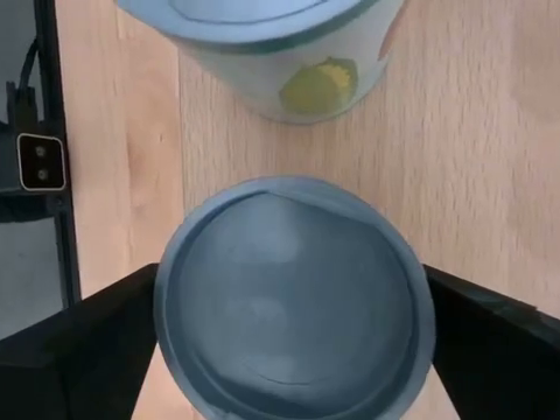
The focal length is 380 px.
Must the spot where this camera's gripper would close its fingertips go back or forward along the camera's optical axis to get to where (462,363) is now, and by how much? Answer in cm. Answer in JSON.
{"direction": "back", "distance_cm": 2.5}

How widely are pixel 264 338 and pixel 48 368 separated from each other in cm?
6.2

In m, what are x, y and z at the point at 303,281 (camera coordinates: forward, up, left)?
(0.106, -0.020, -0.006)

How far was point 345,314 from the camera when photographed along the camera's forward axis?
0.104 metres

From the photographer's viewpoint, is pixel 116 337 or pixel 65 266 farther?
pixel 65 266

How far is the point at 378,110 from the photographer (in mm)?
271

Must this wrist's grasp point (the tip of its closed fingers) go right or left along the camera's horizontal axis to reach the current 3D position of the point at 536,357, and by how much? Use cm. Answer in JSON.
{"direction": "right", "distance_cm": 4.0}

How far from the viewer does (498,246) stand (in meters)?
0.271

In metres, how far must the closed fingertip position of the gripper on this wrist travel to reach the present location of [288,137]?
0.186

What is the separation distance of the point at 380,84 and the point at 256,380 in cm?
22.8

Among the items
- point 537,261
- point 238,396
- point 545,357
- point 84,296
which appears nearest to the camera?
point 545,357

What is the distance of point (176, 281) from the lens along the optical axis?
100mm

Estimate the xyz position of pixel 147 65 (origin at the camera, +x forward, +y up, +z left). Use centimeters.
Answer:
(29.0, 11.4, 10.5)

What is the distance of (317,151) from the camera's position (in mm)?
278

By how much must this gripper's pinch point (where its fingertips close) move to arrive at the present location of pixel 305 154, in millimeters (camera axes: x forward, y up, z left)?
(170, 60, -15)

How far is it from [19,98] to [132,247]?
145 millimetres

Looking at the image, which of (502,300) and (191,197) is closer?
(502,300)

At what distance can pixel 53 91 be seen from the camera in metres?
0.301

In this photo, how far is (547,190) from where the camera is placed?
0.265 metres

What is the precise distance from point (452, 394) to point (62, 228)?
31.8cm

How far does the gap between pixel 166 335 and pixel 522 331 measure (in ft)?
0.254

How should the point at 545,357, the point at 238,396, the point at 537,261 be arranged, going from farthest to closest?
the point at 537,261, the point at 238,396, the point at 545,357

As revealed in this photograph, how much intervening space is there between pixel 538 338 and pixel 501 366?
0.47 inches

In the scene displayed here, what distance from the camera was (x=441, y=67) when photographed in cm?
26.5

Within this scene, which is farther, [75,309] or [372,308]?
[372,308]

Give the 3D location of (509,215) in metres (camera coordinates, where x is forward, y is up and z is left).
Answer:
(0.269, -0.004, -0.157)

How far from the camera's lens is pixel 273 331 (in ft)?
0.348
